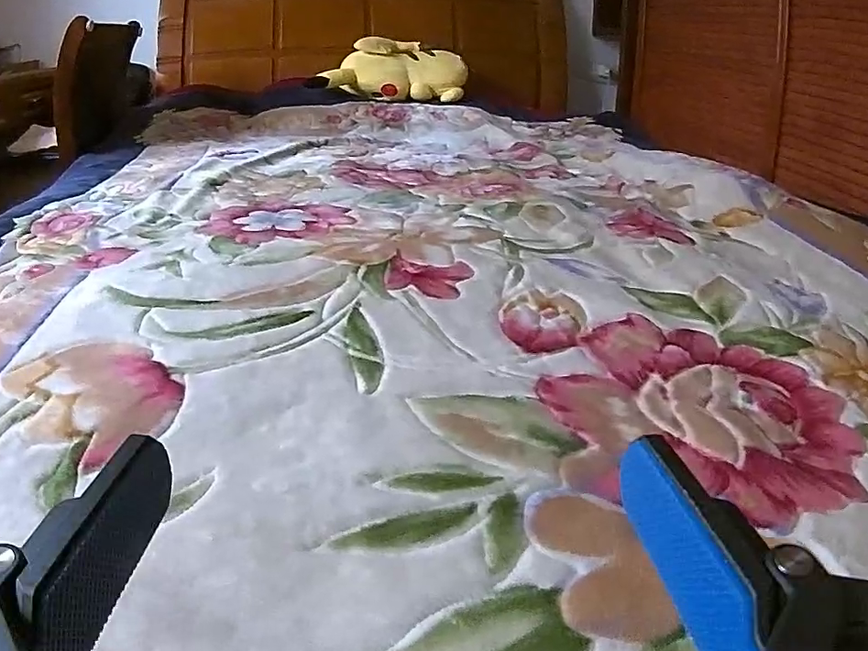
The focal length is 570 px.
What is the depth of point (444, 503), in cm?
27.3
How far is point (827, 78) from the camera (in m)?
0.793
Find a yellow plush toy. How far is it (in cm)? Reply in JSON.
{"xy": [400, 71], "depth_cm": 155.7}
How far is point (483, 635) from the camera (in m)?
0.197
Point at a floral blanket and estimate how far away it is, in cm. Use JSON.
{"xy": [372, 406], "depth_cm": 35.1}
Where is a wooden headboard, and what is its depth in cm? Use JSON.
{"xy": [363, 30], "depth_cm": 169.5}
